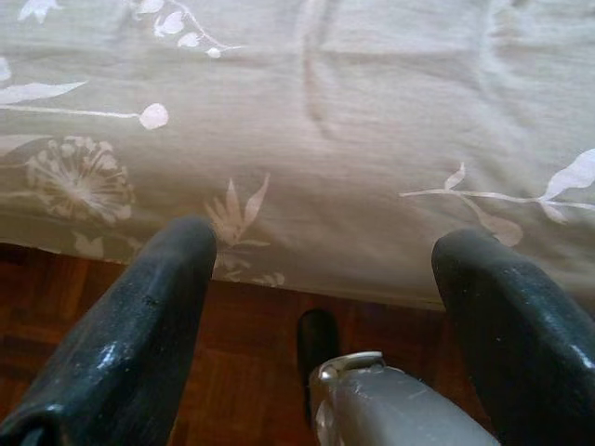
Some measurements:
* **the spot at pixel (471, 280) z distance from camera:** 82 mm.
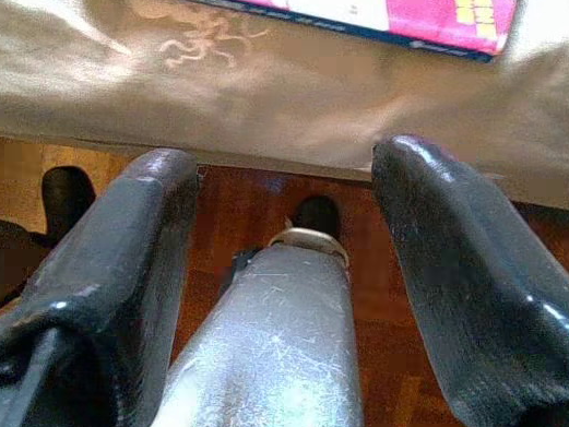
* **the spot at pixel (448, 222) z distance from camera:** 69 mm.
